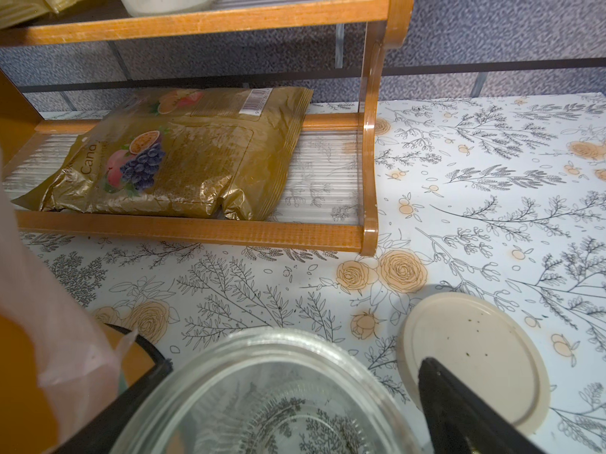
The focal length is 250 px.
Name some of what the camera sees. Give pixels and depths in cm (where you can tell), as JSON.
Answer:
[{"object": "desk", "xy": [516, 177], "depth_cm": 27.3}, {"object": "clear glass jar", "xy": [273, 401]}]

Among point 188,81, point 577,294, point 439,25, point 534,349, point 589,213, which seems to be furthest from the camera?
point 188,81

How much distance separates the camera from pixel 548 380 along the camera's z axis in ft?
0.49

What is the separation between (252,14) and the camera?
135 mm

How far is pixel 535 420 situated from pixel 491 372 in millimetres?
26

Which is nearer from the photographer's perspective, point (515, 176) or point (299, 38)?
point (515, 176)

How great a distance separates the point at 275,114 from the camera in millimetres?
285

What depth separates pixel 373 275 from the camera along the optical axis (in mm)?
216

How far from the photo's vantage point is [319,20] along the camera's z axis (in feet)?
0.44

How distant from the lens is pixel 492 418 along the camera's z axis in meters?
0.07

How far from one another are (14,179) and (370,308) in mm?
473

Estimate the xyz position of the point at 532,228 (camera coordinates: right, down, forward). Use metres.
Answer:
(0.204, 0.001, 0.235)

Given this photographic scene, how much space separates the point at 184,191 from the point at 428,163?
26.1 centimetres

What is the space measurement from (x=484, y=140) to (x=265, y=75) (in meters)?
0.32

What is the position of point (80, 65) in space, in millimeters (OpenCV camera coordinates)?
(-384, -259, 424)

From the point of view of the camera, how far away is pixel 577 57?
361mm

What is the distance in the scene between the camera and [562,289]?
201 mm

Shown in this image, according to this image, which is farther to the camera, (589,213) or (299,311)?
(589,213)
